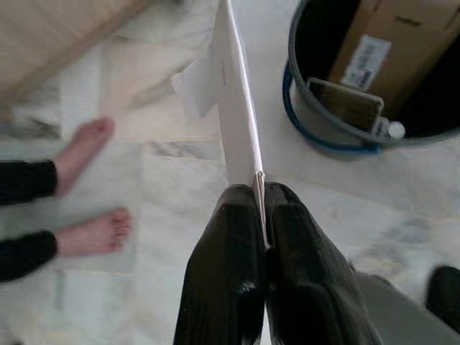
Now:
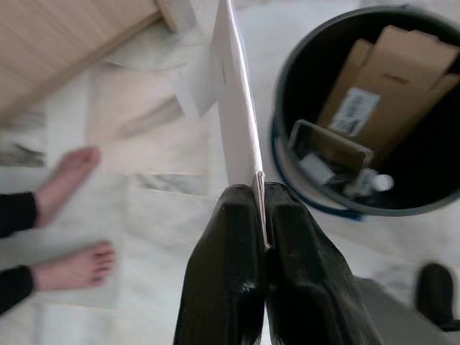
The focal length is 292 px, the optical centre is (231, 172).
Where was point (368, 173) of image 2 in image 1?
[381, 122]
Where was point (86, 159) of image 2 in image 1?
[101, 130]
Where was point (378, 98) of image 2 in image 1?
[389, 45]
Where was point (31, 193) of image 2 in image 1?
[49, 163]
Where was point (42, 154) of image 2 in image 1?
[57, 127]
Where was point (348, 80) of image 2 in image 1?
[360, 27]
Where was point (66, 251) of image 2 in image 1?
[84, 220]
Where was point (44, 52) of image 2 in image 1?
[58, 21]
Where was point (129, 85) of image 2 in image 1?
[140, 57]
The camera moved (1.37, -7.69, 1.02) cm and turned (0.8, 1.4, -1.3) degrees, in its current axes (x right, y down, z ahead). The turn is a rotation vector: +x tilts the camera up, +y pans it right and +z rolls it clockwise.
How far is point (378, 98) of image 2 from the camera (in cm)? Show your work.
Match in image 1: (389, 45)
Lens distortion: small
Without the rotation = (389, 45) rotated by (-0.8, -1.4, 1.3) degrees = (382, 55)
Shift in y = 55 - 98 = -43 px
Pixels from centre = 55 - 172 = -117 px
Depth = (focal length · move down - pixels from centre · move ahead) / shift = (292 · (-7.69) - (-117) · 1.02) / (-43) = (-2245.48 - (-119.34)) / (-43) = -2126.14 / (-43) = 49.4 cm
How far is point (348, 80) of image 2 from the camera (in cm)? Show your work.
Match in image 1: (360, 27)
Lens distortion: small
Without the rotation = (360, 27) rotated by (-0.8, -1.4, 1.3) degrees = (354, 36)
Shift in y = 36 - 80 = -44 px
Pixels from centre = 36 - 172 = -136 px
Depth = (focal length · move down - pixels from centre · move ahead) / shift = (292 · (-7.69) - (-136) · 1.02) / (-44) = (-2245.48 - (-138.72)) / (-44) = -2106.76 / (-44) = 47.9 cm
